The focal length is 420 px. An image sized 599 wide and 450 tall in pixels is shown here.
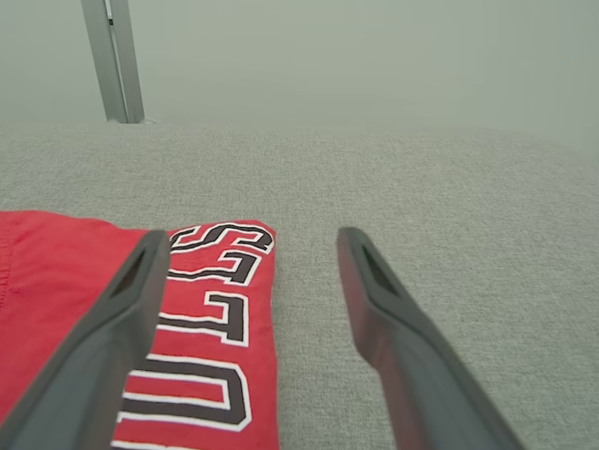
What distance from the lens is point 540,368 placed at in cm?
22.7

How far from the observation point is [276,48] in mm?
711

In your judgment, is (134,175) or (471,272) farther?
(134,175)

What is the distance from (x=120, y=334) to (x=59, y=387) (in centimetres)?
1.5

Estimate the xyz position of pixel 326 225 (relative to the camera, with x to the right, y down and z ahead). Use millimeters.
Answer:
(18, 0, 298)

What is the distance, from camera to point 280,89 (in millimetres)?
756

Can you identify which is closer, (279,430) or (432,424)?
(432,424)

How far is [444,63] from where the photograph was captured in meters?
0.77

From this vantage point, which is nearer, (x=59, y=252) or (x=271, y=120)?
(x=59, y=252)

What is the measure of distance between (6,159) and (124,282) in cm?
35.0

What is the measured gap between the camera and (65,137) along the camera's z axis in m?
0.39

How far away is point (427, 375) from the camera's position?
72 millimetres

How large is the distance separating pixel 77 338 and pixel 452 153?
1.331ft

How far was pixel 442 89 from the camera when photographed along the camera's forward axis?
79.9cm

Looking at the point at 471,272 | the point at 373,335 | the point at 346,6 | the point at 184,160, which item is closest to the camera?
the point at 373,335

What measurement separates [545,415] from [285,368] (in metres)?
0.12

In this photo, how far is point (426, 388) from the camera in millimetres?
71

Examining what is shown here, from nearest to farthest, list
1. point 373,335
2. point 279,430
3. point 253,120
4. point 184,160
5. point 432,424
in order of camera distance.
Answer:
point 432,424 → point 373,335 → point 279,430 → point 184,160 → point 253,120

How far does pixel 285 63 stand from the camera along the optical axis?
72.9cm

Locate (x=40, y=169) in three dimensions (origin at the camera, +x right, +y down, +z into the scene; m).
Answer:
(-0.221, -0.047, 0.329)

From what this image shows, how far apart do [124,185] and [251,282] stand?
0.557 ft

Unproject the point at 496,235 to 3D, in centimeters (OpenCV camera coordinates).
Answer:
(13.4, 0.7, 31.0)
